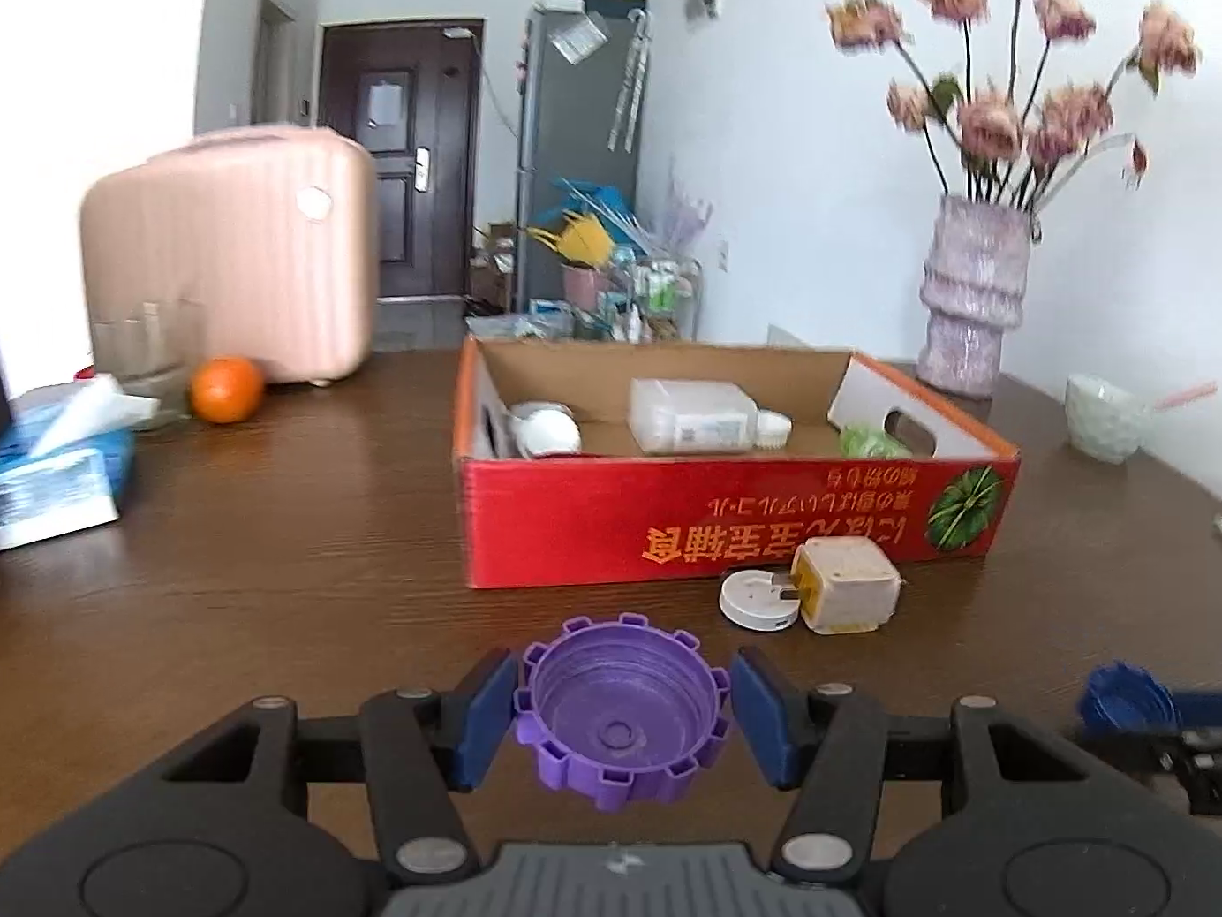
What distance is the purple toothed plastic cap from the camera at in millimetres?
149
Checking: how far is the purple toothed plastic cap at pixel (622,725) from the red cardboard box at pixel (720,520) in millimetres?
185
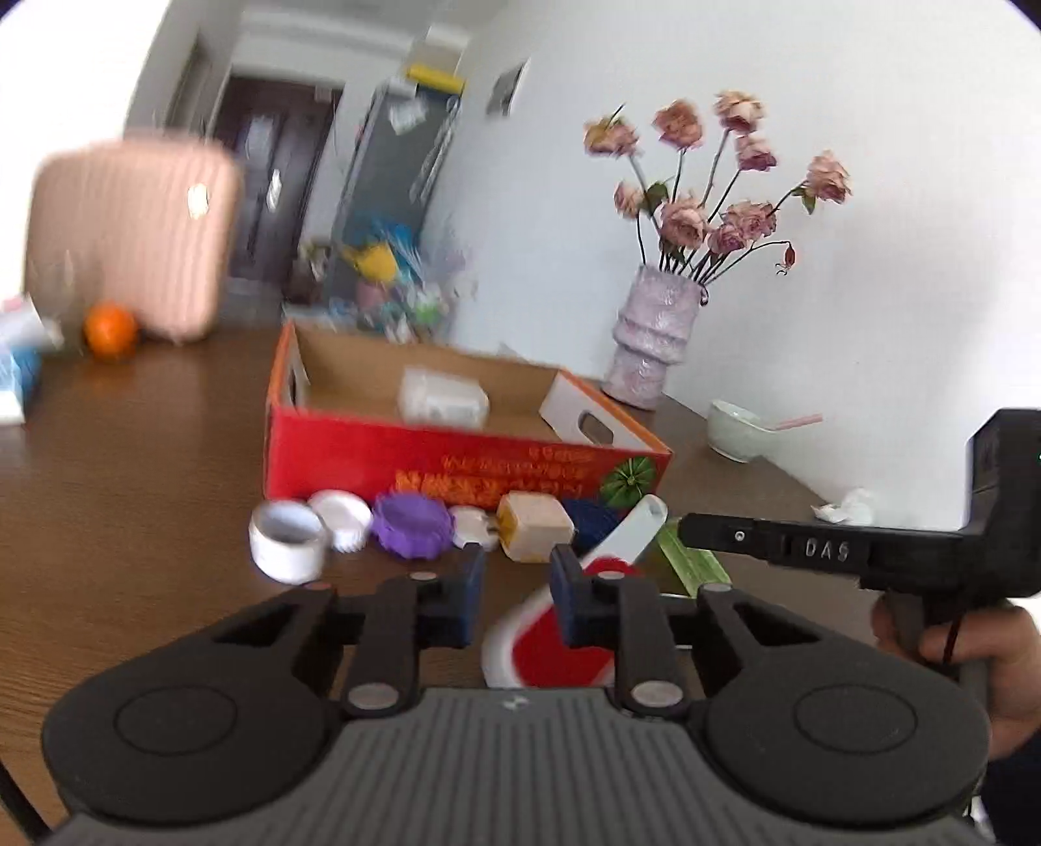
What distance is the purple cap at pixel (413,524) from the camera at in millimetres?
292
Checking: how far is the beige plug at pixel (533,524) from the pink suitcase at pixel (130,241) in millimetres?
543
